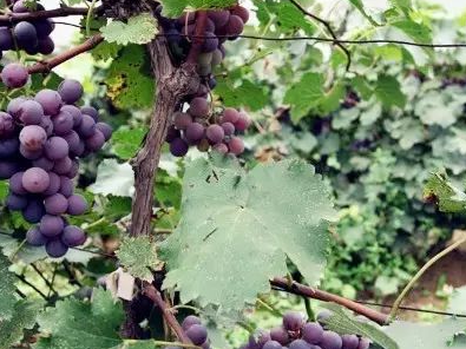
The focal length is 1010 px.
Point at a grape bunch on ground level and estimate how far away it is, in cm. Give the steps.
Position in the image: (35, 153)
Endpoints: (7, 66), (66, 250)
Size in the image = sqrt((66 - 7)**2 + (250 - 66)**2) = 193 px
Actual size ~ 16.6 cm
Depth = focal length * actual size / size in the image = 1010 * 16.6 / 193 = 86.9 cm
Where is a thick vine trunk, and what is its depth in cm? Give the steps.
Position in the image: (158, 127)
Endpoints: (135, 234), (161, 35)
Size in the image = sqrt((161 - 135)**2 + (234 - 35)**2) = 201 px
Actual size ~ 17.5 cm
Depth = focal length * actual size / size in the image = 1010 * 17.5 / 201 = 87.9 cm
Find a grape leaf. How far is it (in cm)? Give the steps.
Position in the image: (245, 230)
Endpoints: (164, 282), (327, 188)
Size in the image = sqrt((327 - 164)**2 + (282 - 188)**2) = 188 px
Actual size ~ 15.0 cm
Depth = focal length * actual size / size in the image = 1010 * 15.0 / 188 = 80.6 cm
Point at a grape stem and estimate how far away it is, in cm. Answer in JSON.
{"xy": [425, 270], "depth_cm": 89.7}
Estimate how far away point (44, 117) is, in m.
0.86
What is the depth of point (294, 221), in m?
0.81
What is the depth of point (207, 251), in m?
0.79
